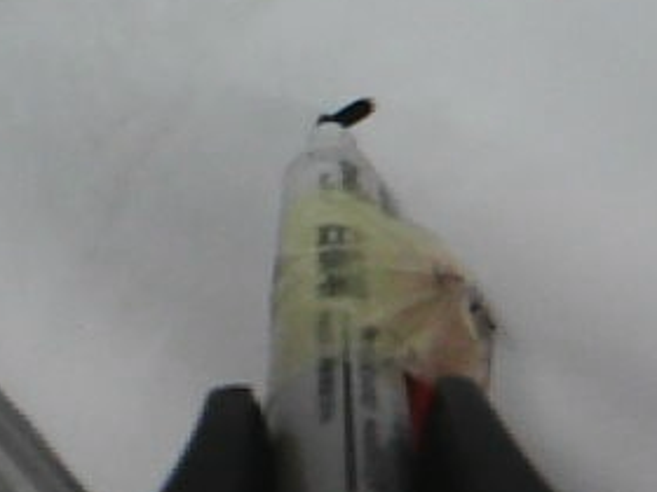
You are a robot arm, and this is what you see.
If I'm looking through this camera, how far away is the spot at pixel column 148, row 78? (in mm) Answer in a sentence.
From the lens, the spot at pixel column 148, row 78 is about 219 millimeters away.
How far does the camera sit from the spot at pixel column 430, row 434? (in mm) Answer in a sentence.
In this image, the depth of the spot at pixel column 430, row 434 is roughly 103 millimeters.
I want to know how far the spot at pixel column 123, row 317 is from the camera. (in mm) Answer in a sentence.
The depth of the spot at pixel column 123, row 317 is 231 millimeters.
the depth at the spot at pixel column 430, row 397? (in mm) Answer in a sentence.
The spot at pixel column 430, row 397 sits 111 millimeters from the camera.
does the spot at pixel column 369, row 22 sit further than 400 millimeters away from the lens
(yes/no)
No.
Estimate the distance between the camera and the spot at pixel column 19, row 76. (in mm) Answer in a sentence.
The spot at pixel column 19, row 76 sits 236 millimeters from the camera.
